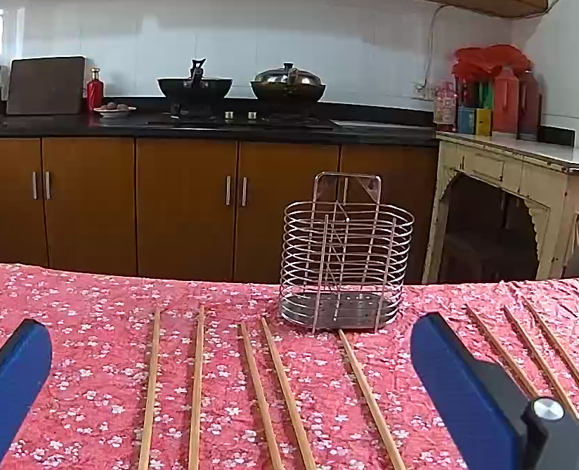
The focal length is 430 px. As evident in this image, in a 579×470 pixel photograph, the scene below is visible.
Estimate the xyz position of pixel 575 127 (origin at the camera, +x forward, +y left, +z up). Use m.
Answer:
(1.628, -1.331, 0.445)

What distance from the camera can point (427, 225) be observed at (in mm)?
1670

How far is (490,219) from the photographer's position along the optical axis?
1.676 meters

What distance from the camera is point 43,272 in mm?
523

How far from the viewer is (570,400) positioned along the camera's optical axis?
0.344 m

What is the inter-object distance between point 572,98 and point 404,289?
1690 millimetres

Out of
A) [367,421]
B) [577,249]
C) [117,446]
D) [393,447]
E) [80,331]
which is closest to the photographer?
[117,446]

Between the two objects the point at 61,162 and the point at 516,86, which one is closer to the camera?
the point at 61,162

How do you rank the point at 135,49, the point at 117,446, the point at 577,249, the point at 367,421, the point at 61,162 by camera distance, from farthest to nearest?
the point at 135,49 → the point at 577,249 → the point at 61,162 → the point at 367,421 → the point at 117,446

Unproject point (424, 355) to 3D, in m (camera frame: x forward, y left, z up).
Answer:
(0.112, -0.037, -0.033)

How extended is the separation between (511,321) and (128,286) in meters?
0.500

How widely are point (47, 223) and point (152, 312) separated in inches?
49.12

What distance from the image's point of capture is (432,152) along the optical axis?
62.02 inches

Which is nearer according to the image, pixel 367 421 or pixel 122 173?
pixel 367 421

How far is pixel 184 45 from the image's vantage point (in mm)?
1833

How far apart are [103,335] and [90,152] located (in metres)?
1.183

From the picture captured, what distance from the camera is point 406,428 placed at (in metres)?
0.324

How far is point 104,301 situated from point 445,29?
7.035ft

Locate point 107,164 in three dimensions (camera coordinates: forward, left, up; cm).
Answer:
(142.7, 64.0, 24.4)

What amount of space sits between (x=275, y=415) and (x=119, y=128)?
4.331 feet

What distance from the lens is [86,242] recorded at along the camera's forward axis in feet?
4.936

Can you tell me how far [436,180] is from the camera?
1.612 metres

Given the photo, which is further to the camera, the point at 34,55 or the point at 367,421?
the point at 34,55
